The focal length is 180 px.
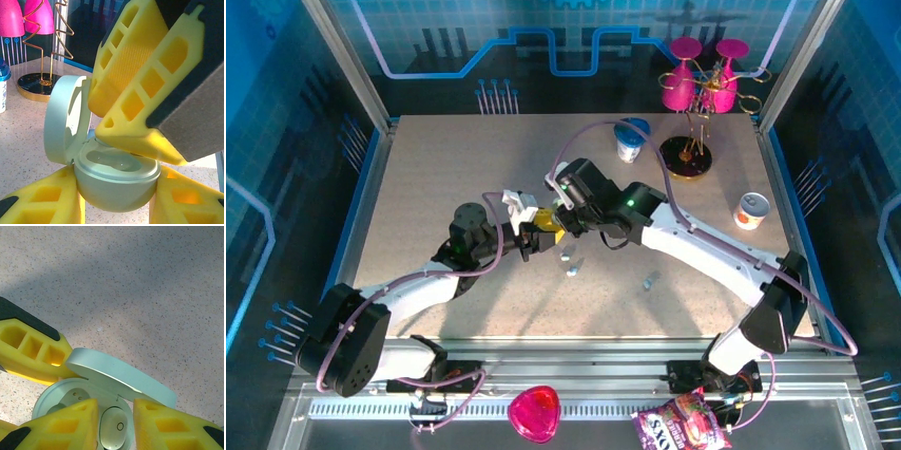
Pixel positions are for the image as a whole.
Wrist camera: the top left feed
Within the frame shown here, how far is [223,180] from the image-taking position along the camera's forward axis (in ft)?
1.359

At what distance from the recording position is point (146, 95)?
0.207 feet

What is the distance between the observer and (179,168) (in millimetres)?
393

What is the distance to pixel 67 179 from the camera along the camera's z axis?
0.072m

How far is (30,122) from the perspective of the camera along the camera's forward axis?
1.371 ft

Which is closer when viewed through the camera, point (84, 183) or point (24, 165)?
point (84, 183)

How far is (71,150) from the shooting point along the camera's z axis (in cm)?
8.5

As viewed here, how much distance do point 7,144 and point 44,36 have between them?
1.821 feet

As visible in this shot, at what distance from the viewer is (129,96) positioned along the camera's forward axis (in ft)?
0.234

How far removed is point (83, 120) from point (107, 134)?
1.52 inches

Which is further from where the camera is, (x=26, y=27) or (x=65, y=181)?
(x=26, y=27)

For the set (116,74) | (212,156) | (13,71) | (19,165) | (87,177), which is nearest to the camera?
(87,177)

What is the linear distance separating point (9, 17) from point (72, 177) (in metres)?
0.490

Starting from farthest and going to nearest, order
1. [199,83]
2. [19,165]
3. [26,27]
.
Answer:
1. [26,27]
2. [19,165]
3. [199,83]

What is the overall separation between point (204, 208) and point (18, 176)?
12.49 inches

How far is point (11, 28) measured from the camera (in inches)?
17.47

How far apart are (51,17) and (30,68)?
8.11 inches

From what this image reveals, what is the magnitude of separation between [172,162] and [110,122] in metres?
0.030

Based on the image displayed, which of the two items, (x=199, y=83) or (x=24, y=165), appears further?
(x=24, y=165)

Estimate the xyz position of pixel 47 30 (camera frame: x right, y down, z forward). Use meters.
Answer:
(-0.192, -0.242, 0.541)

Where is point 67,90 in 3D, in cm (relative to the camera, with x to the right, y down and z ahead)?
(-1.7, -0.8, 7.0)

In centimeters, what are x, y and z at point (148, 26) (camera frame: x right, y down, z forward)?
(1.6, -3.8, 8.0)
